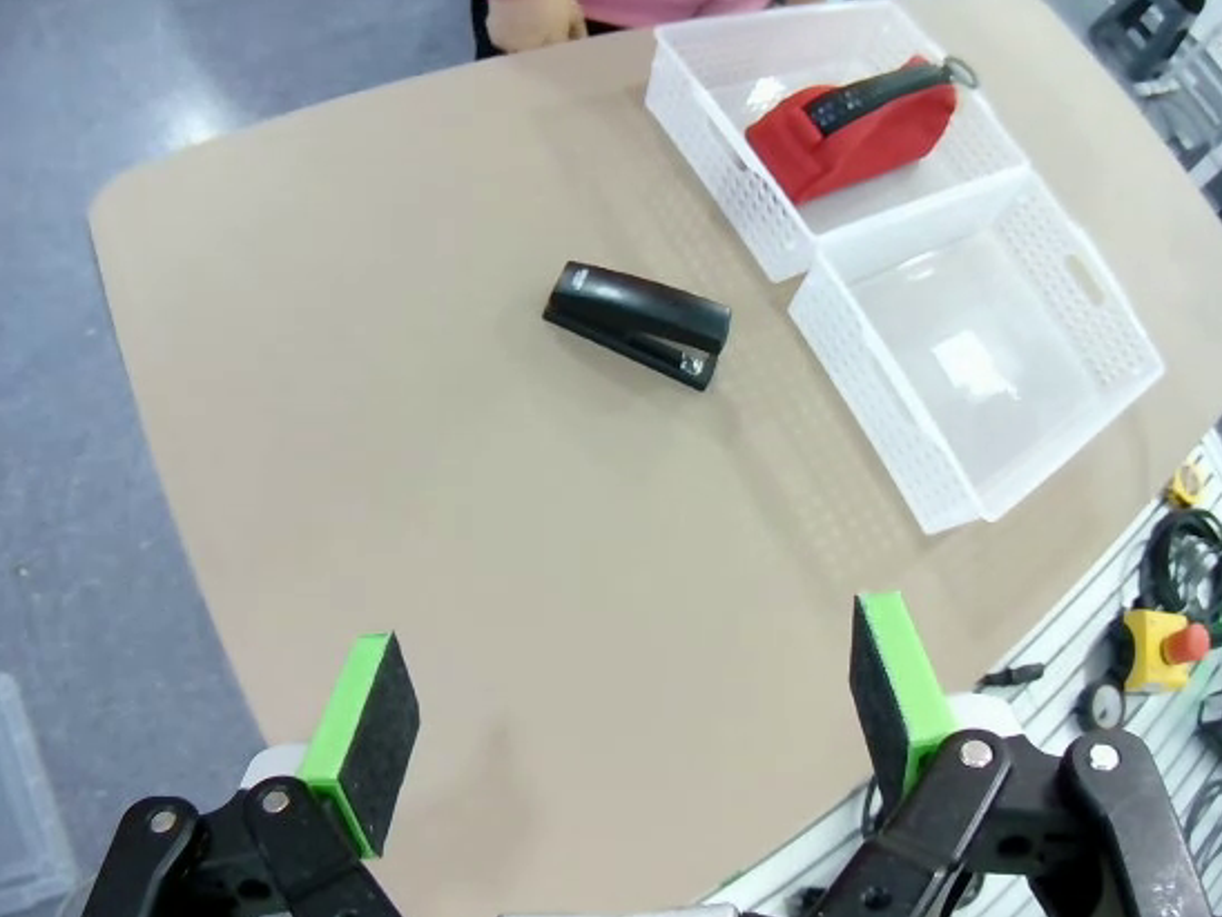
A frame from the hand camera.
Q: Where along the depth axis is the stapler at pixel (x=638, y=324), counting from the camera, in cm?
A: It's roughly 50.0 cm from the lens.
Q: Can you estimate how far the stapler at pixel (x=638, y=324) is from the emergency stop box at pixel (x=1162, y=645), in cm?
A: 62.6 cm
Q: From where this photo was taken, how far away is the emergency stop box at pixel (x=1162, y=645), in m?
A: It's about 0.607 m away.
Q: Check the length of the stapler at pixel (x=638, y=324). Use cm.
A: It's 11.2 cm long.
